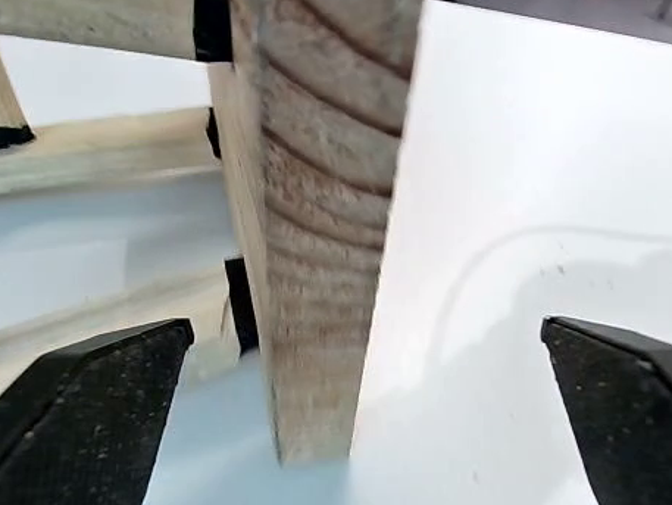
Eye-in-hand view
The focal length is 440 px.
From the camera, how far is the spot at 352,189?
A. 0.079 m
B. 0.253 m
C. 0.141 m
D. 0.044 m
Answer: A
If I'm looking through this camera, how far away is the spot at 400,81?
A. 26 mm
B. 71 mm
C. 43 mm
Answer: B
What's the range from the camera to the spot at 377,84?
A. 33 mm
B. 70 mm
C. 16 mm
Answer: B
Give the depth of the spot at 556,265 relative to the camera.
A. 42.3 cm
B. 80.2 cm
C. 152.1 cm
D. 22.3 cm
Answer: D
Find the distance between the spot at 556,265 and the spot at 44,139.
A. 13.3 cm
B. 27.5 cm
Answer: B
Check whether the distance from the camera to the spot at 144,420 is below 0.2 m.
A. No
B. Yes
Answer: B
